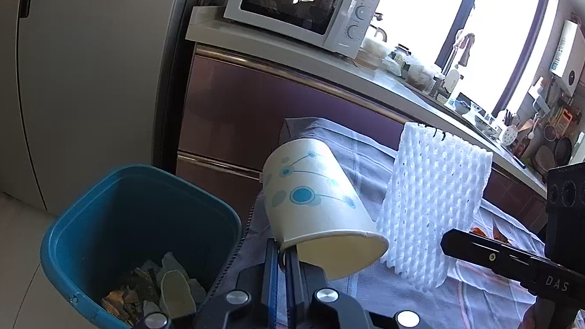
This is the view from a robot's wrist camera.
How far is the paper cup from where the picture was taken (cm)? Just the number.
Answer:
12.6
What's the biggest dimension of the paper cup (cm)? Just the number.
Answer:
9.2
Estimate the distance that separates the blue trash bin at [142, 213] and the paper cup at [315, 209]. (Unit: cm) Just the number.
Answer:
30.2
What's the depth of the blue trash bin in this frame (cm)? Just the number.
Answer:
33.8
